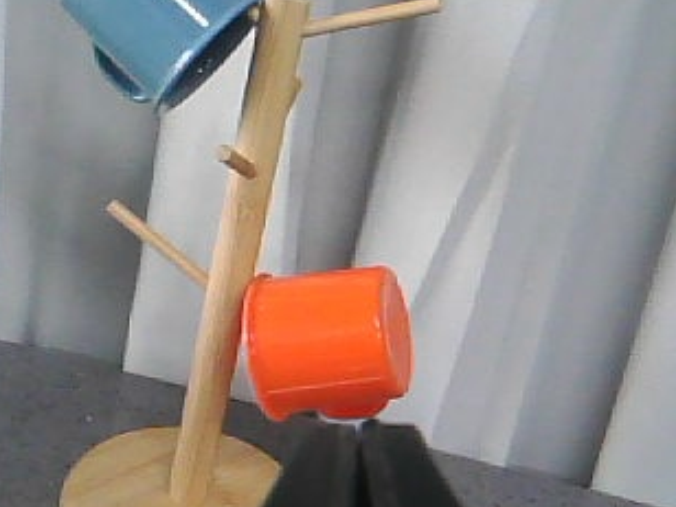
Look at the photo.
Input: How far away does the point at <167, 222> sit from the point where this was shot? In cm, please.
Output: The camera is 68.7 cm from the point at <167, 222>.
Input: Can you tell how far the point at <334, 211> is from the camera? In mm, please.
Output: The point at <334, 211> sits about 685 mm away.
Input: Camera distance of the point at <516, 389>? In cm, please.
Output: Depth: 68.4 cm.
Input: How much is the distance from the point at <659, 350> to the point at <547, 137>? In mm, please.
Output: That's roughly 153 mm.
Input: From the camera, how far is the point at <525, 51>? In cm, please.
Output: Looks like 58.3 cm.
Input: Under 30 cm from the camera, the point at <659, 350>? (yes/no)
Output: no
